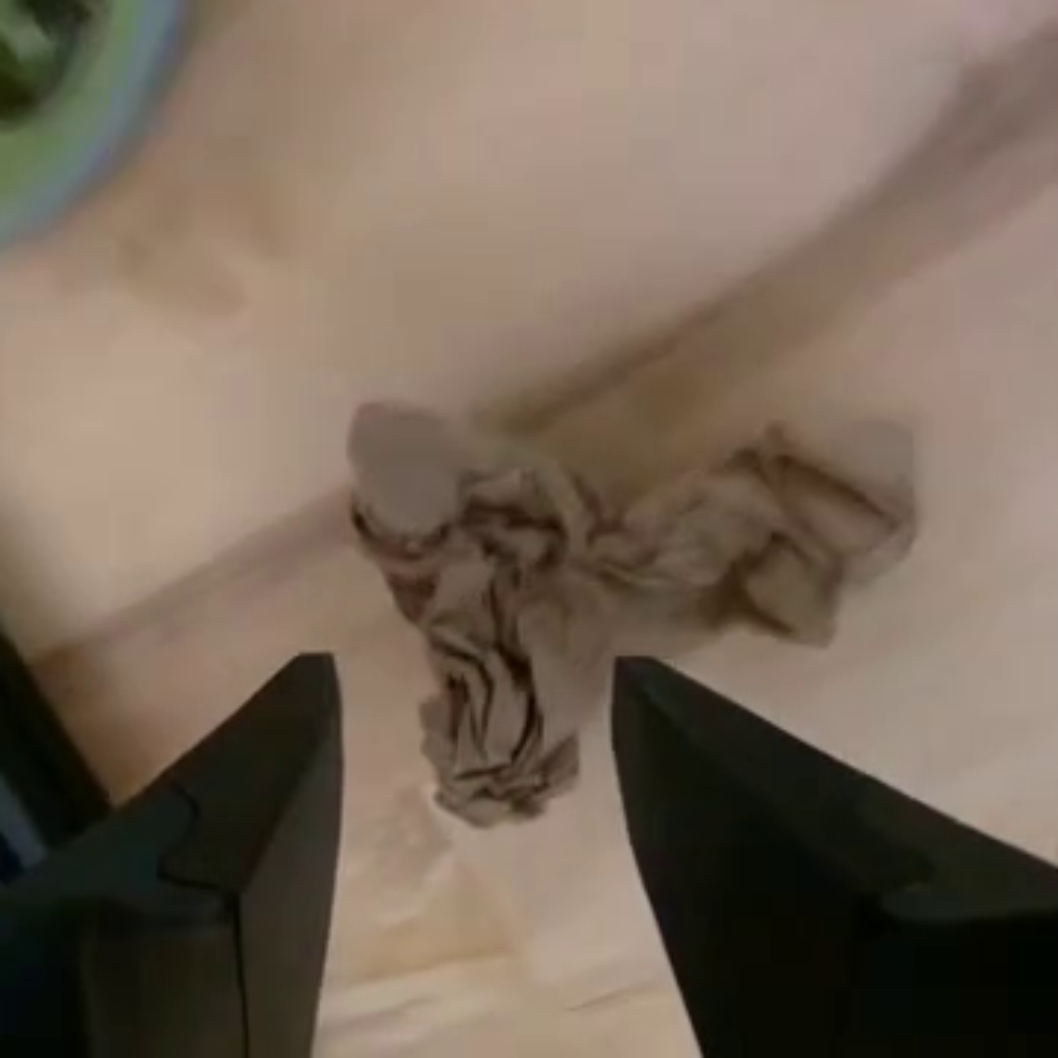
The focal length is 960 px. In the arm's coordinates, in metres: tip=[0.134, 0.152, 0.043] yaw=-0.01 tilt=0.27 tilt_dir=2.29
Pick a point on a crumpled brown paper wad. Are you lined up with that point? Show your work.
Crumpled brown paper wad: pixel (586, 589)
Where the gripper would land: (508, 643)
Error right in the image ~ 0.011 m
Error up in the image ~ 0.007 m
Image right, in the arm's axes = (cos(yaw), sin(yaw)) = (cos(-0.01), sin(-0.01)) = (1.000, -0.010)
Image up, in the arm's axes = (-sin(yaw), cos(yaw)) = (0.010, 1.000)
Move = error right * image right + error up * image up = 0.011 * (1.000, -0.010) + 0.007 * (0.010, 1.000) = (0.011, 0.007) m
Goal = tip + move = (0.134, 0.152) + (0.011, 0.007) = (0.145, 0.159) m
Distance to move = sqrt(0.011**2 + 0.007**2) = 0.013 m
Lined up (within 0.02 m)? 0.013 < 0.02, so yes
